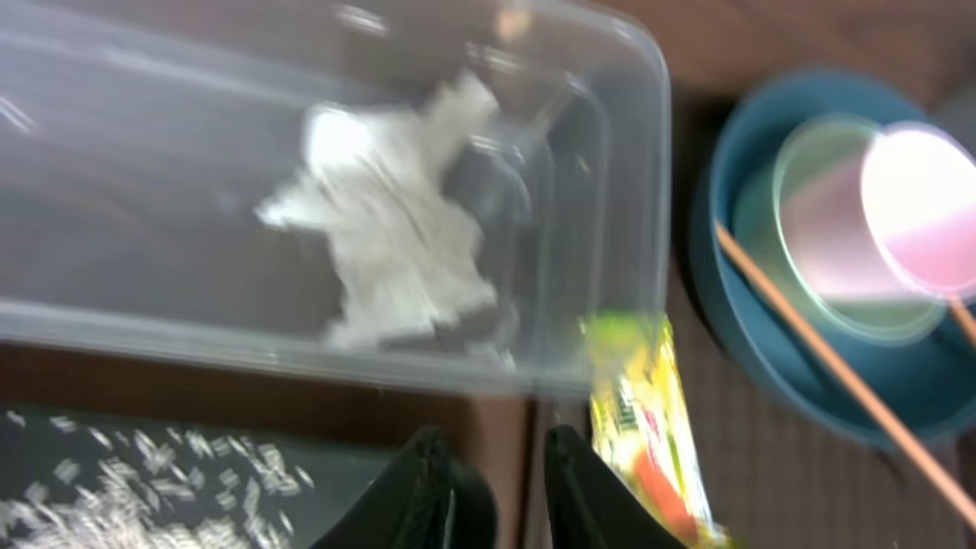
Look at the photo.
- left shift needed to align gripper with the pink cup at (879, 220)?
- No.
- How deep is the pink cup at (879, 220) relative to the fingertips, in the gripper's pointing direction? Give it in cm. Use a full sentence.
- Looking down the gripper's axis, the fingertips are behind the pink cup at (879, 220) by 13.3 centimeters.
